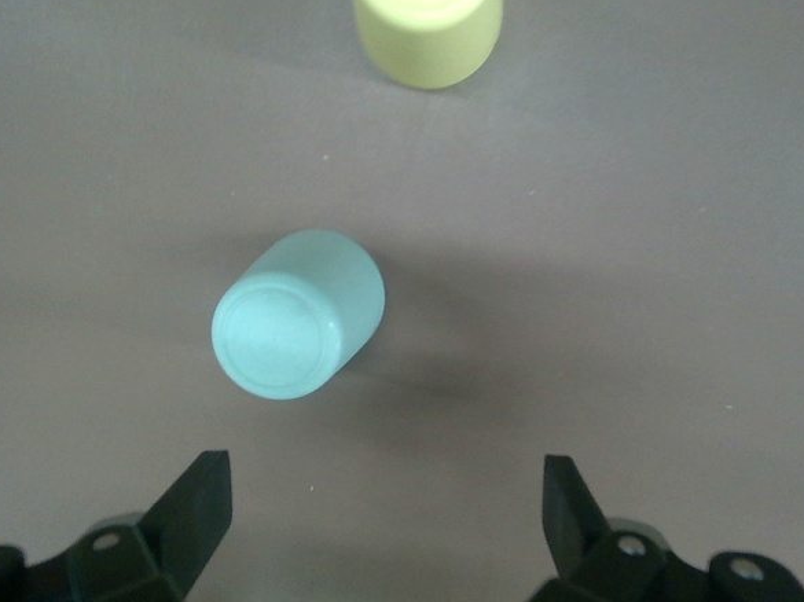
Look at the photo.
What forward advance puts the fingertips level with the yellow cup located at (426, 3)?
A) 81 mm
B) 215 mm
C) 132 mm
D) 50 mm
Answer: D
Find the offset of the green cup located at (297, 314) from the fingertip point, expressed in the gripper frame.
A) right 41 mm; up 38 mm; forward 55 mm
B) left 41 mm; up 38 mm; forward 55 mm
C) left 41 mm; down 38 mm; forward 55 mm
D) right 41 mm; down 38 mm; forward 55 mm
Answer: B
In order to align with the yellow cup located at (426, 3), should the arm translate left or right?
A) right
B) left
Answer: A
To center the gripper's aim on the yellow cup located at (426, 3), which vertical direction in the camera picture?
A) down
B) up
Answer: B
